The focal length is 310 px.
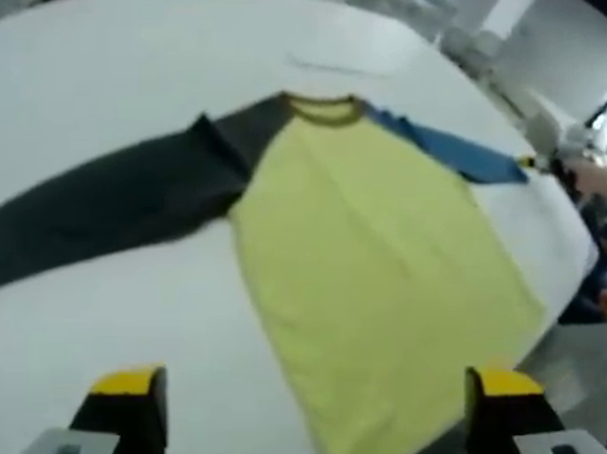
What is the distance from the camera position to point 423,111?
0.547 metres

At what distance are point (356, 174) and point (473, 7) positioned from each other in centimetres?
446.1

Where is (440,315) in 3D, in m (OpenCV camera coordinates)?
(0.142, 0.090, 0.284)

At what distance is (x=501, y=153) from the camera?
580 mm

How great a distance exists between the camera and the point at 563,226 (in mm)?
523

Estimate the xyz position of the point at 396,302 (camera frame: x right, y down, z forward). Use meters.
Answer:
(0.088, 0.071, 0.276)

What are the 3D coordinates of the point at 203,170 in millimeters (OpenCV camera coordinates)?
(-100, -58, 293)

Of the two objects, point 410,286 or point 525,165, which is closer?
point 410,286

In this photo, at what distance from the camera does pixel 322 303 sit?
0.253 meters

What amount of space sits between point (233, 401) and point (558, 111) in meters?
3.259

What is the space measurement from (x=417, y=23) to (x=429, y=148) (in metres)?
2.483

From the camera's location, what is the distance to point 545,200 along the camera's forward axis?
55.5 cm

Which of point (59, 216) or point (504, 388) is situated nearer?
point (504, 388)

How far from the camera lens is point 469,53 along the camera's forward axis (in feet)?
8.956

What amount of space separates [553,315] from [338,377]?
15.18 inches

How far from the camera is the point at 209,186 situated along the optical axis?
0.282 metres

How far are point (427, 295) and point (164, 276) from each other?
252 mm

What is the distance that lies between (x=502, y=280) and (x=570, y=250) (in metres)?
0.344

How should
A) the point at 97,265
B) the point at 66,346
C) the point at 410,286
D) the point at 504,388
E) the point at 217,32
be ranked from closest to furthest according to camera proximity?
1. the point at 504,388
2. the point at 66,346
3. the point at 97,265
4. the point at 410,286
5. the point at 217,32

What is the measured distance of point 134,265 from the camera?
0.730 ft

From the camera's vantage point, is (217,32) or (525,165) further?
(525,165)

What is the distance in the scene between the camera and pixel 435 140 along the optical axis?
484 mm

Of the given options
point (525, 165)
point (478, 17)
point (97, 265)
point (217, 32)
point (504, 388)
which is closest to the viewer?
point (504, 388)
